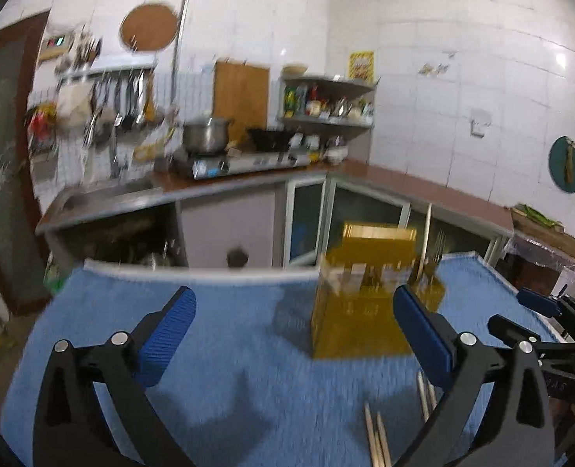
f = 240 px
Q: What's the depth of the blue cloth at column 223, row 347 in this frame?
A. 30.0 cm B. 57.2 cm
A: A
Q: Find the distance between the blue cloth at column 223, row 347 and the yellow slotted utensil caddy at column 356, row 316.
A. 6.3 cm B. 18.4 cm C. 31.7 cm D. 10.7 cm
A: B
Q: Relative to the camera, is the yellow slotted utensil caddy at column 356, row 316 farther off than the spot at pixel column 284, row 16?
A. Yes B. No
A: B
Q: Find the distance between the spot at pixel column 231, row 77 and the camera.
A. 196.9 cm B. 130.6 cm
A: B
